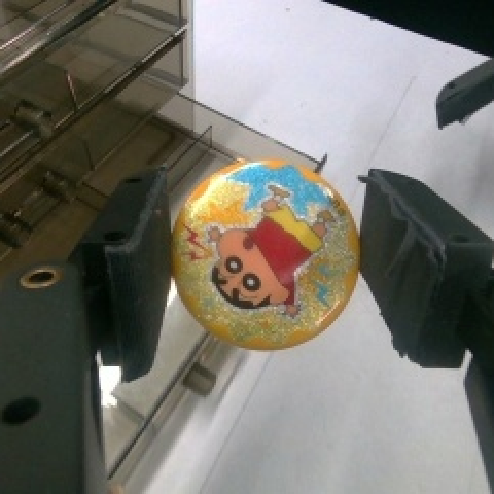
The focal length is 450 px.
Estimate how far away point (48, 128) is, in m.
0.149
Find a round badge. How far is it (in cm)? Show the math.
Position in the image: (264, 231)
Edges: (265, 161), (265, 348)
Size in the image = 348 − 161 = 187 px
Physical size ≈ 4.0 cm
Distance = focal length × physical size ÷ size in the image = 450 × 4.0 ÷ 187 = 9.6 cm
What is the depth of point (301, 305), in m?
0.093
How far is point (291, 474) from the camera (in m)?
0.173
